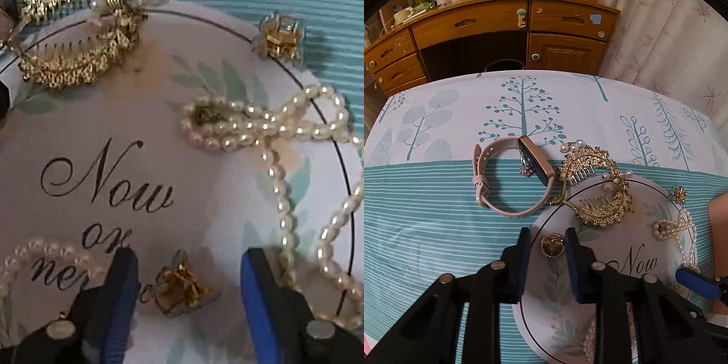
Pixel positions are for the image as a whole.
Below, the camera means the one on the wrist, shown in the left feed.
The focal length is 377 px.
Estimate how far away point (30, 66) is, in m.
0.162
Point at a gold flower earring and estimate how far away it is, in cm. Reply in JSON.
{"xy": [280, 36], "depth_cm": 13.3}
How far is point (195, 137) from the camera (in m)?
0.143
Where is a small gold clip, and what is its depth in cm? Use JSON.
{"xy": [180, 290], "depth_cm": 12.4}
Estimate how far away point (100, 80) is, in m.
0.160
